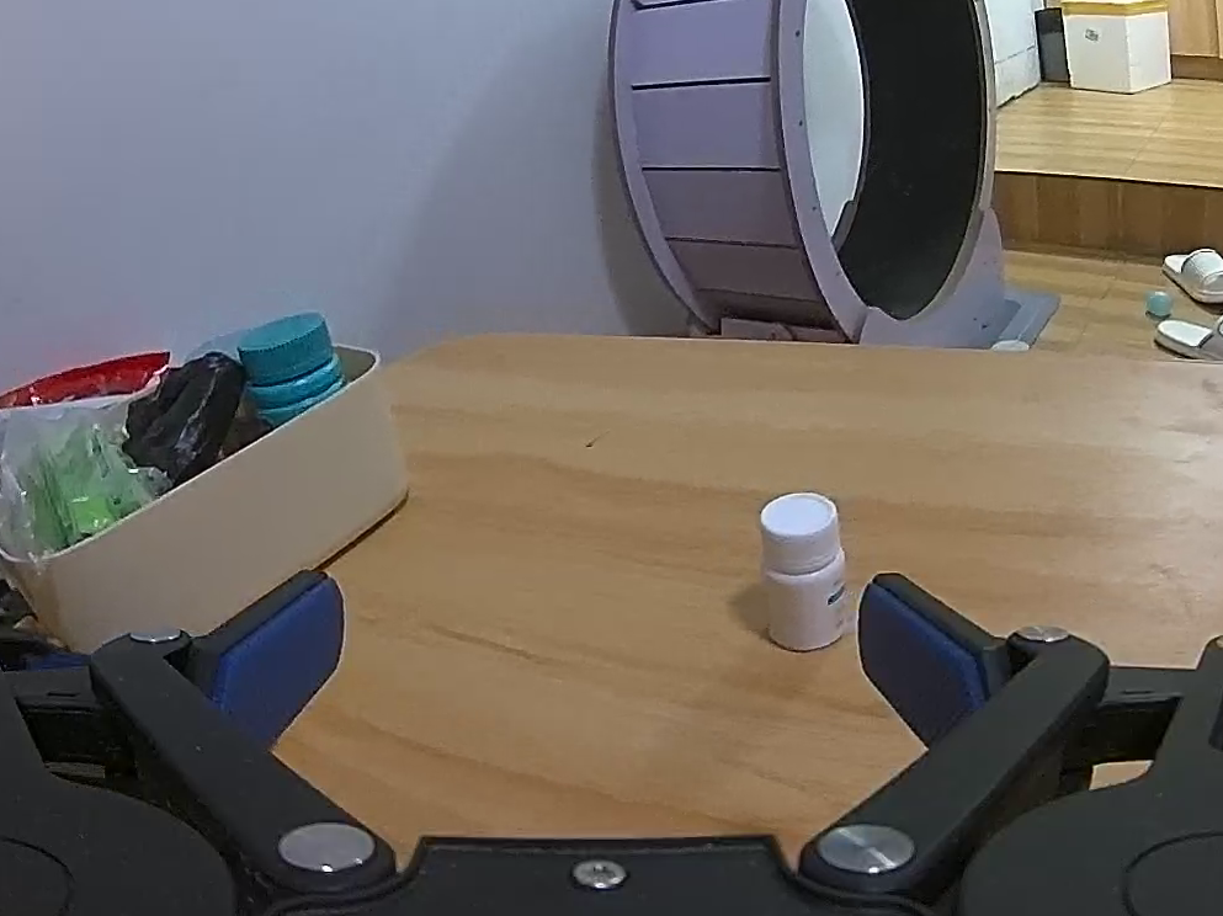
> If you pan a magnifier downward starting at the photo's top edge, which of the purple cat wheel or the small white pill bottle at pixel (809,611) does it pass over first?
The purple cat wheel
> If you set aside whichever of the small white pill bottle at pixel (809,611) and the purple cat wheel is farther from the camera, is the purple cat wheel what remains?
No
